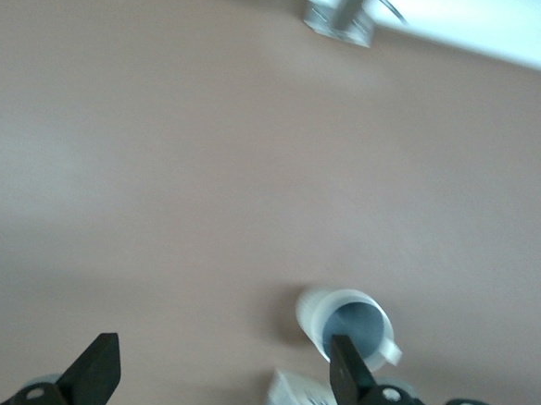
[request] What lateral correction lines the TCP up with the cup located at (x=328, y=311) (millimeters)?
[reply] right by 97
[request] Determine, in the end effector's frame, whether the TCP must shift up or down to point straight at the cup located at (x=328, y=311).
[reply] down
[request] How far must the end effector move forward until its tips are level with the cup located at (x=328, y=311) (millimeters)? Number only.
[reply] 217
